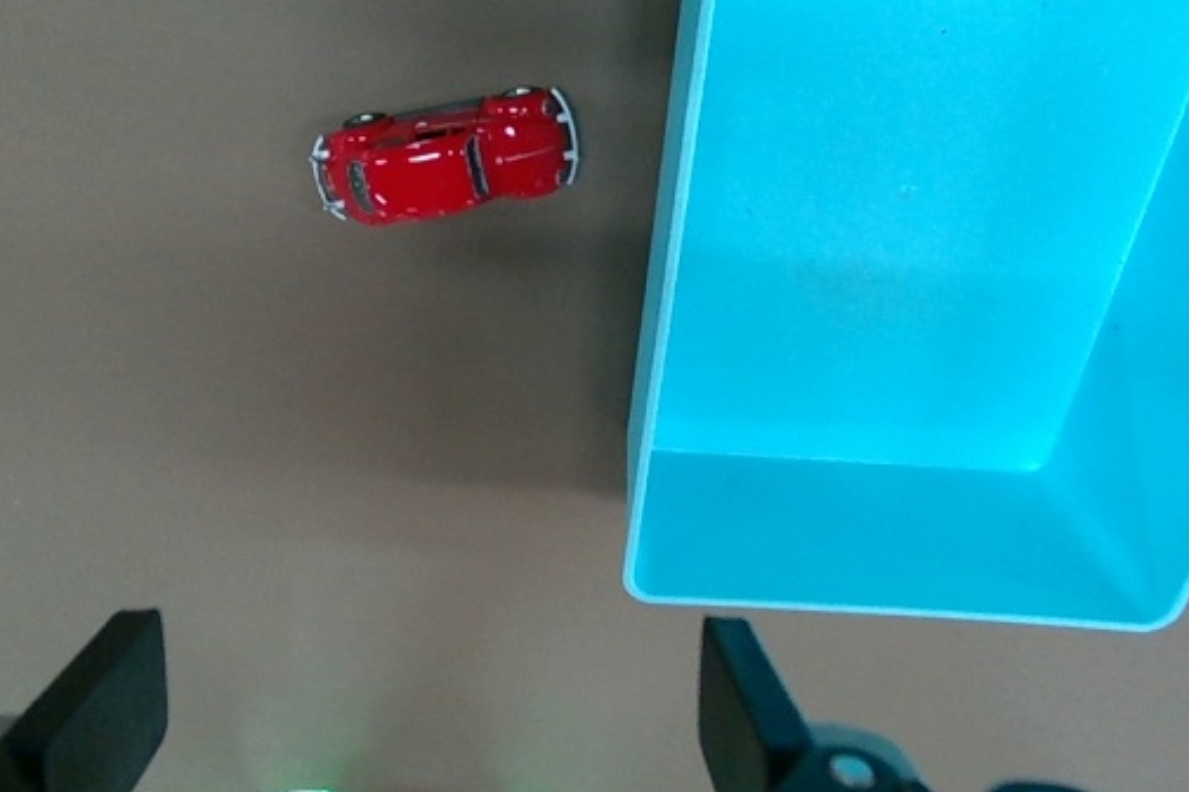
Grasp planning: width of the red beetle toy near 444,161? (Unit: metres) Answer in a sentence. In reality, the red beetle toy near 444,161 is 0.048 metres wide.
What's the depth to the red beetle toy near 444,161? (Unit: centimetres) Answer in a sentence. Relative to the camera, the red beetle toy near 444,161 sits at a depth of 38.0 centimetres.
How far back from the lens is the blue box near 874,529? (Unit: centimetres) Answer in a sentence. The depth of the blue box near 874,529 is 43.3 centimetres.
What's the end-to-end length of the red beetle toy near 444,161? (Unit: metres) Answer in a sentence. In real life, the red beetle toy near 444,161 is about 0.119 metres long.
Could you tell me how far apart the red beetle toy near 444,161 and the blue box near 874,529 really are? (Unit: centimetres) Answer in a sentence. The red beetle toy near 444,161 and the blue box near 874,529 sit about 26.6 centimetres from each other.
